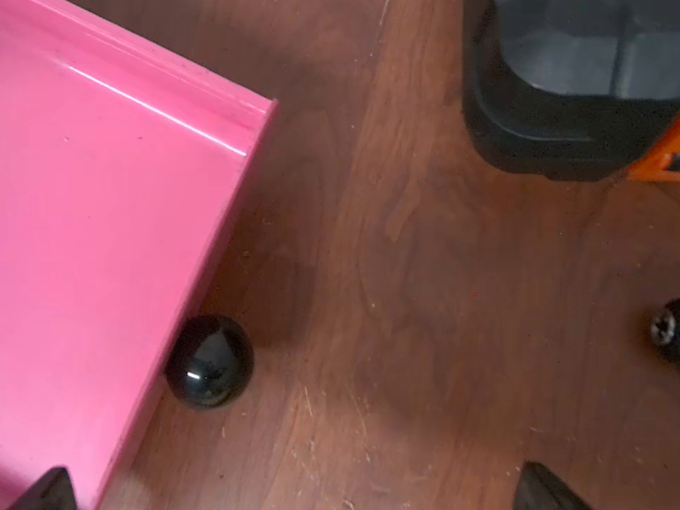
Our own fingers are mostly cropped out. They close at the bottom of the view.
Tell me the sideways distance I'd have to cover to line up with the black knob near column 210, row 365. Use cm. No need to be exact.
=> My estimate is 3 cm left.
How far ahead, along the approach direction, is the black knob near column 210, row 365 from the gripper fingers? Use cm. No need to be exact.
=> The black knob near column 210, row 365 is 6 cm ahead.
